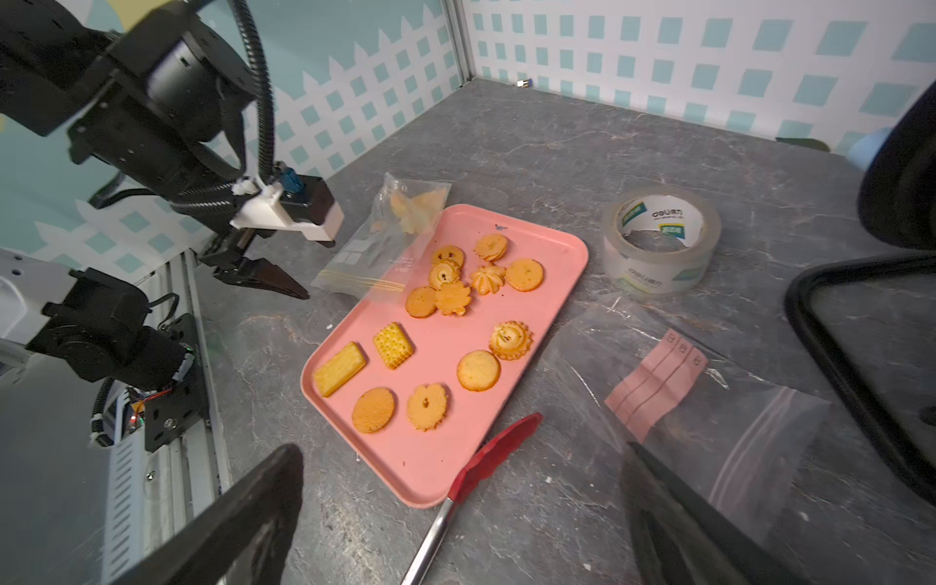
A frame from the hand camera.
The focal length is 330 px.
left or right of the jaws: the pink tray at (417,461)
left
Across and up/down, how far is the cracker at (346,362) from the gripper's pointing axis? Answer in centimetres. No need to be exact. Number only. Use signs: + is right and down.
-13, 15
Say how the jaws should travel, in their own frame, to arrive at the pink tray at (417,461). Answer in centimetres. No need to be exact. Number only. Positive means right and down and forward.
-4, 17, 13
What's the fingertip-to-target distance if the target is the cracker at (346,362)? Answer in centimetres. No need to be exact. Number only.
30
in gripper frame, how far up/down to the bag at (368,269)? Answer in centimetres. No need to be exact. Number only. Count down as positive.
10
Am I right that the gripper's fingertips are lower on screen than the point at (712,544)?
no
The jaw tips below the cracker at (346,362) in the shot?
yes
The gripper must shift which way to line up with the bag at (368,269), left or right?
left
